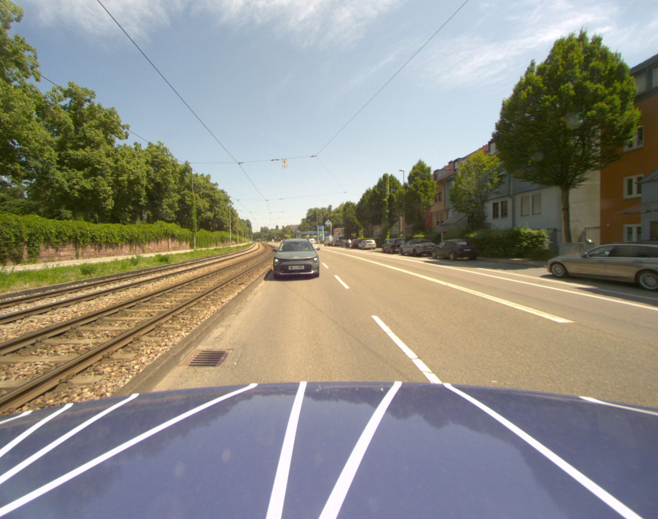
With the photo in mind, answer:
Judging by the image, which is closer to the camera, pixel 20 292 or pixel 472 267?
pixel 20 292

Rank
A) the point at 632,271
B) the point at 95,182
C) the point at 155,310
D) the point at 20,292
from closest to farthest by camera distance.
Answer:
the point at 155,310, the point at 20,292, the point at 632,271, the point at 95,182

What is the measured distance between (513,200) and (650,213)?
41.8 feet

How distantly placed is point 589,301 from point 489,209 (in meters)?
22.5

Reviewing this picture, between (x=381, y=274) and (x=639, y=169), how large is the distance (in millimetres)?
16274

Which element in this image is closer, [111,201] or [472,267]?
[472,267]

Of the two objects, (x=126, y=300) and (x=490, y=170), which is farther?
(x=490, y=170)

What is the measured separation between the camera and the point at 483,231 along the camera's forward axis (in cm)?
2316

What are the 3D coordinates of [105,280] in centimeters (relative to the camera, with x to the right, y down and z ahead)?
(-896, 83, 1046)

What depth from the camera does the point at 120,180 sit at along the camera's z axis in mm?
23355

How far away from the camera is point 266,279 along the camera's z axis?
38.8 feet

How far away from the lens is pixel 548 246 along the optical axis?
21995 millimetres

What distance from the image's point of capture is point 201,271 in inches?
575

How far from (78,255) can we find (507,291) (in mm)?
25084

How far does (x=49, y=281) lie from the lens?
8968mm

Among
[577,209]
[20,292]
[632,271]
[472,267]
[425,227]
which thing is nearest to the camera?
[20,292]

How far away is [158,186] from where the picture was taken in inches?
1431

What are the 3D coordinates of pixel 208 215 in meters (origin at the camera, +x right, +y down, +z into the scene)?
(-26.74, -9.61, 58.67)

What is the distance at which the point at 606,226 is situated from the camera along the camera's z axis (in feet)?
61.4

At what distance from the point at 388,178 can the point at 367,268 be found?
32.7m

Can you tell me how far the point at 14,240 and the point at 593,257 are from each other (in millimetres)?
26611

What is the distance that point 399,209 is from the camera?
37.1m

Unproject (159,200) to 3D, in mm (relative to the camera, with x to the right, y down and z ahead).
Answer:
(-23866, -8267, 36681)
